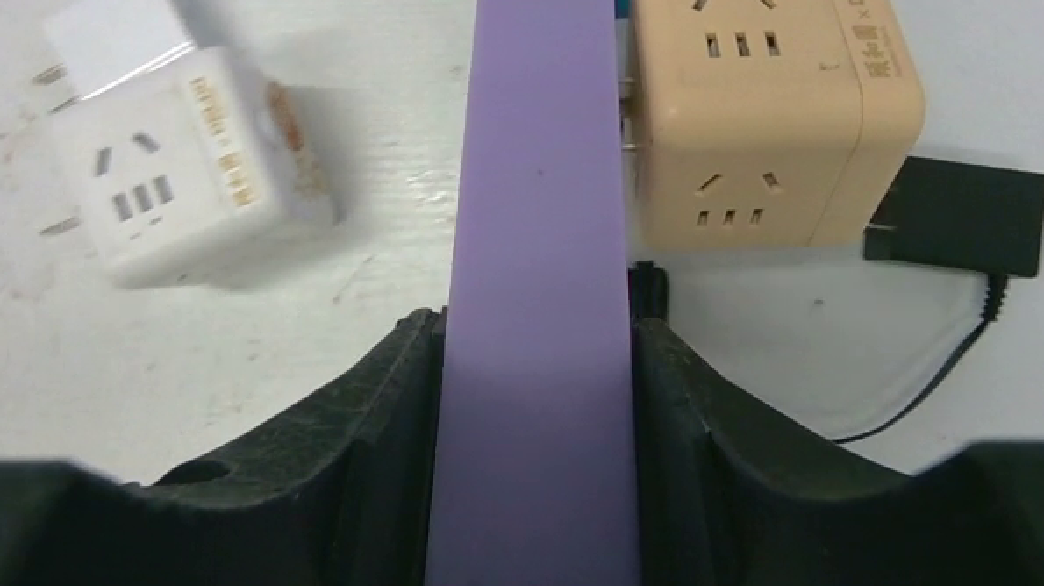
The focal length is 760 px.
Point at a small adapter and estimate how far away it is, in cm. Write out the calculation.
Position in the image: (185, 153)
Opposite edges: (62, 164), (269, 83)
Span in pixels = sqrt((269 - 62)**2 + (164 - 83)**2) = 222 px
Physical span ~ 6.2 cm
Depth = focal length * physical span / span in pixels = 760 * 6.2 / 222 = 21.2 cm
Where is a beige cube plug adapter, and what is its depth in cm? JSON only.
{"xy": [779, 109], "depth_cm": 15.7}
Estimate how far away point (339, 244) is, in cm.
27.1
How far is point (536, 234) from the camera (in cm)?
13.5
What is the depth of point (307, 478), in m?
0.064
